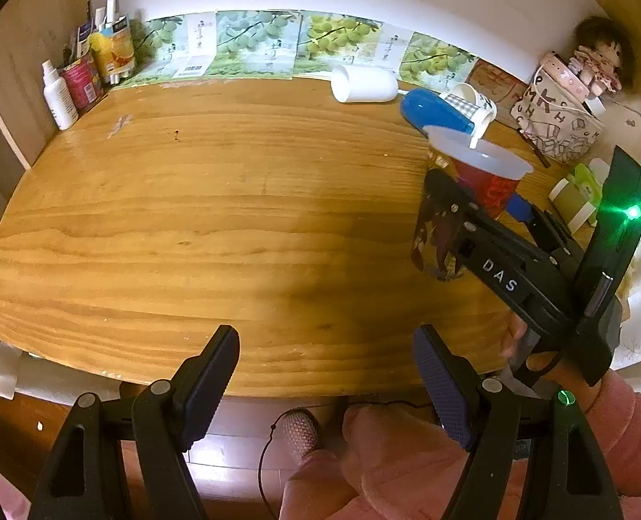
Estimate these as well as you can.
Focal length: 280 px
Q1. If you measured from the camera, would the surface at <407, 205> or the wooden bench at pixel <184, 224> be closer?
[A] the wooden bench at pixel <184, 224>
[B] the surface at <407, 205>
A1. A

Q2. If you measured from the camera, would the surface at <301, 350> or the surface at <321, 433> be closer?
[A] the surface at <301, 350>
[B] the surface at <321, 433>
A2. A

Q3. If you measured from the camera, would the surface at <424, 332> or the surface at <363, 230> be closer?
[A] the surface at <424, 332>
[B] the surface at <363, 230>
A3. A

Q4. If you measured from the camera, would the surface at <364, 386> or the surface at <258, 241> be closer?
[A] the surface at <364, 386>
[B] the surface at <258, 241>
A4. A

